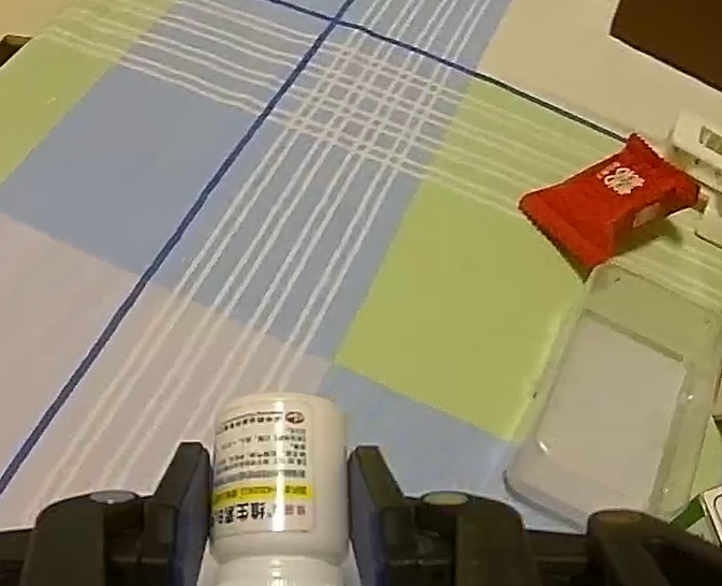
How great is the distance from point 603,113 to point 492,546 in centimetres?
31.3

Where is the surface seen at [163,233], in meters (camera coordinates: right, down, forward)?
(-0.073, -0.022, 0.289)

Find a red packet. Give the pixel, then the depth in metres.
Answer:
(609, 195), 0.306 metres

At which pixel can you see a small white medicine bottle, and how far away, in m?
(277, 512), 0.128 m

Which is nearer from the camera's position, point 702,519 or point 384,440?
point 702,519

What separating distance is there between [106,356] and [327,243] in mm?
92

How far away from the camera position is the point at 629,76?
0.382m

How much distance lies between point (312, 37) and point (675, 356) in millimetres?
216

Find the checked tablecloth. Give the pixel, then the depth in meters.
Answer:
(282, 104), 0.337 meters

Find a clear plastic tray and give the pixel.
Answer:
(620, 405)

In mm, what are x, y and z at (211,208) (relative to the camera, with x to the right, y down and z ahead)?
(-56, -32, 299)

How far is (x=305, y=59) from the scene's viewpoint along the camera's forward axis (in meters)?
0.353

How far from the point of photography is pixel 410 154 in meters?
0.331

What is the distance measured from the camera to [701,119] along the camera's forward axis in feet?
1.115

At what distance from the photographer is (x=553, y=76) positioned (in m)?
0.373

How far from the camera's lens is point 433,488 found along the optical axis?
25.0cm

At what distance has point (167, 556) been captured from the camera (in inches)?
3.99

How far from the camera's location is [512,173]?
0.334 metres

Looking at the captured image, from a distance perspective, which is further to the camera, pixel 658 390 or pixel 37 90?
pixel 37 90

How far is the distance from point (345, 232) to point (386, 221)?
0.058ft

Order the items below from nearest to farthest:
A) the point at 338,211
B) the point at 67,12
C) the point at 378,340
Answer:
1. the point at 378,340
2. the point at 338,211
3. the point at 67,12
